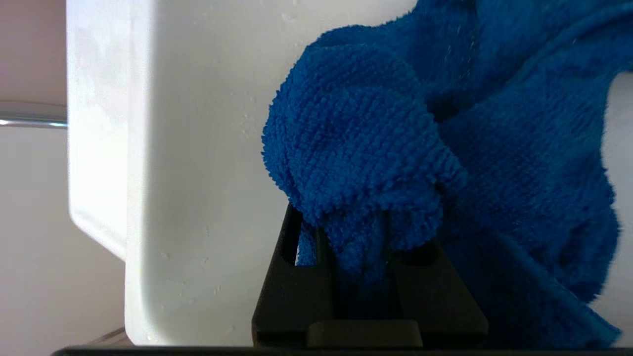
How far off is point x=104, y=115 from whoever took this picture (centimetres)? Reply in plain English. -> Maybe 28 centimetres.
How far off is point x=620, y=162 from whoever took this picture (centimetres)? Reply in plain English. -> Maybe 14 centimetres.
How far off is point x=130, y=52 from whoever took this picture (centimetres)? Reply in plain English. -> Maybe 24 centimetres.
Kindly provide the distance between point x=104, y=115 and point x=620, y=162. (in centimetres) Reply in plain English. -> Around 36 centimetres.
